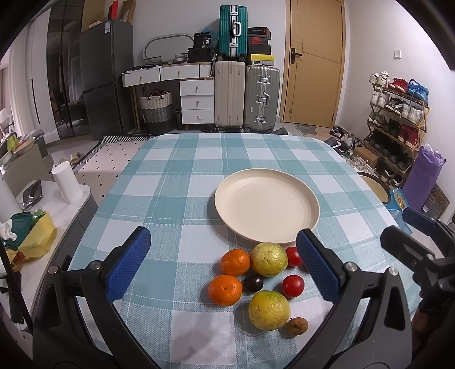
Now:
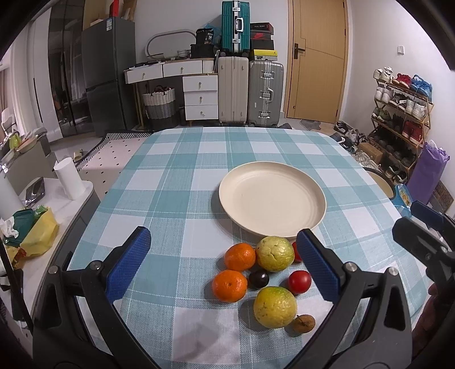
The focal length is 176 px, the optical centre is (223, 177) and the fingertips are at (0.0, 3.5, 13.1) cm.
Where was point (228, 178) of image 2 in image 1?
[224, 185]
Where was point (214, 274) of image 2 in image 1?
[210, 279]
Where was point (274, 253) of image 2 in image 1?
[268, 259]
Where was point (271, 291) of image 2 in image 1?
[265, 295]
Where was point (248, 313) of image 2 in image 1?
[243, 316]
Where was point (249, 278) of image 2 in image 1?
[244, 282]
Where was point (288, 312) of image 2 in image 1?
[281, 315]
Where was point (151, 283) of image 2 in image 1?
[149, 287]
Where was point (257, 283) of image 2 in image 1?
[252, 287]
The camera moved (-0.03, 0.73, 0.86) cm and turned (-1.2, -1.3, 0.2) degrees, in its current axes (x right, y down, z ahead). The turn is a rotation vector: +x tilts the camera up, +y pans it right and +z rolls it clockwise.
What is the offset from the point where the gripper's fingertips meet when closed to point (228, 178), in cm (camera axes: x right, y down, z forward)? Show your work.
Match in image 1: (224, 185)
Lens distortion: small
With the camera's turn undone = (224, 185) rotated by (1.2, 1.3, -0.2) degrees = (228, 181)
Disparity in y = 181 - 178 = 3 px, too small to triangulate
Estimated depth ≈ 38.9 cm
Right of the camera = (x - centre x) × depth / focal length = (228 - 223) × 38.9 / 176 = 1.1 cm
Down from the camera = (y - centre y) × depth / focal length = (178 - 177) × 38.9 / 176 = 0.2 cm
From the fingertips = (right, down, depth) - fingertips = (1.1, 0.2, 38.9) - (0.0, 3.5, 13.1) = (1.1, -3.3, 25.8) cm
Between the fingers? no
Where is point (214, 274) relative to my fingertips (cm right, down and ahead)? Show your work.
Match in image 1: (210, 279)
Lens distortion: too large to triangulate
Estimated depth ≈ 23.5 cm
Right of the camera ≈ -1.3 cm
Down from the camera ≈ 14.7 cm
From the fingertips = (right, down, depth) - fingertips = (-1.3, 14.7, 23.5) - (0.0, 3.5, 13.1) = (-1.3, 11.2, 10.4) cm
Between the fingers? no
